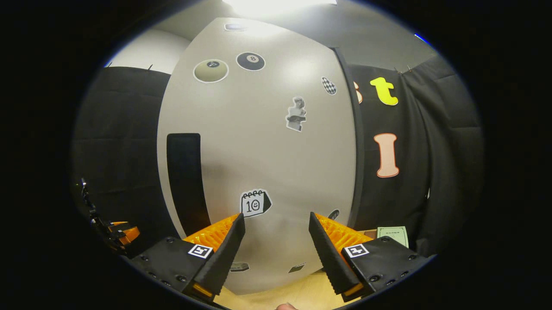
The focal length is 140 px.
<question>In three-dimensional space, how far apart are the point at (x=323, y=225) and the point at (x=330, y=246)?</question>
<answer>about 3.8 centimetres</answer>
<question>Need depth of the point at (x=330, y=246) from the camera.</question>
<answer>about 7.3 centimetres</answer>
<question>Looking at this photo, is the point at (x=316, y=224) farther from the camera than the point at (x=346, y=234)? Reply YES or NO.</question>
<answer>YES</answer>
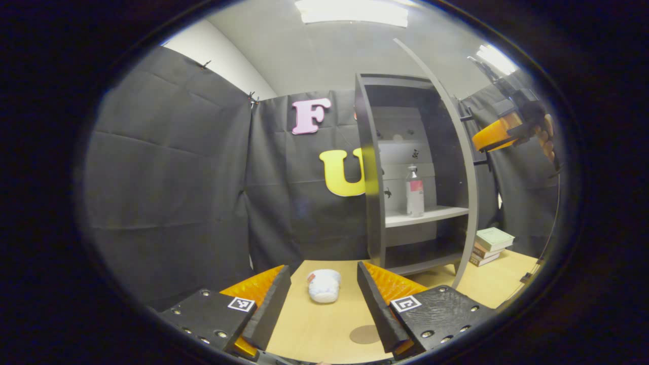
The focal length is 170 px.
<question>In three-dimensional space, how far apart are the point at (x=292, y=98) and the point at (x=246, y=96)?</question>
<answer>about 41.8 centimetres</answer>
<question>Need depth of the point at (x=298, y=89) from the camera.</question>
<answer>about 246.6 centimetres</answer>
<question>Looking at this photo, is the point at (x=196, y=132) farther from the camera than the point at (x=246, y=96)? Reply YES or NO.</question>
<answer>NO</answer>
